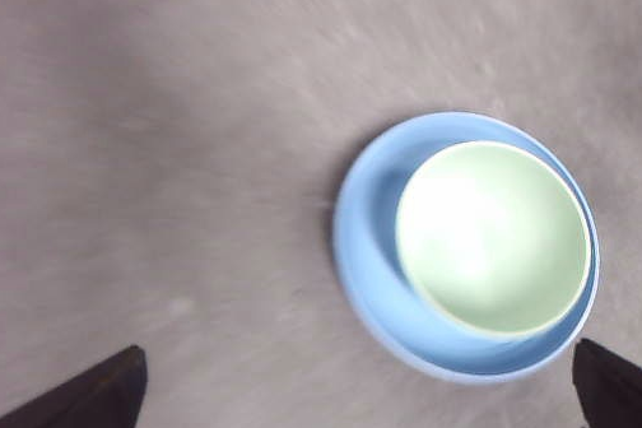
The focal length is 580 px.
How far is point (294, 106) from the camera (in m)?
0.456
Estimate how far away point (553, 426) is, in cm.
42.4
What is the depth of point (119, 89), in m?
0.434
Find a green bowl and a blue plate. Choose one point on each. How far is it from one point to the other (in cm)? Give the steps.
Green bowl: pixel (493, 238), depth ≈ 44.6 cm
Blue plate: pixel (417, 334), depth ≈ 41.2 cm
Difference across the image ≈ 9.2 cm
Depth difference = 44.6 − 41.2 = 3.4 cm
Straight-line distance = √(difference across the image² + depth difference²) = √(9.2² + 3.4²) = 9.8 cm
